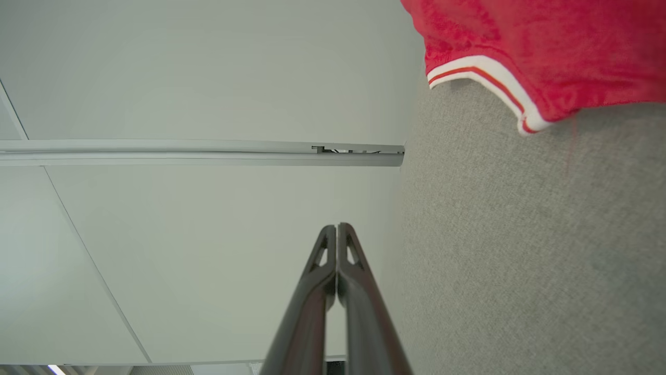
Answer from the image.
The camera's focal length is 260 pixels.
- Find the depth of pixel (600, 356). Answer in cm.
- The camera is 11.4 centimetres from pixel (600, 356).
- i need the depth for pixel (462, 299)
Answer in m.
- That's 0.232 metres.
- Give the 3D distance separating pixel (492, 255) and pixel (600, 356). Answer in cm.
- My estimate is 8.8 centimetres.
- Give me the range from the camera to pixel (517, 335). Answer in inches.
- Pixel (517, 335) sits about 6.5 inches away.
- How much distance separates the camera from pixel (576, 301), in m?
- Depth: 0.129 metres.
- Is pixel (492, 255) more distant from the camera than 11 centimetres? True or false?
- True.
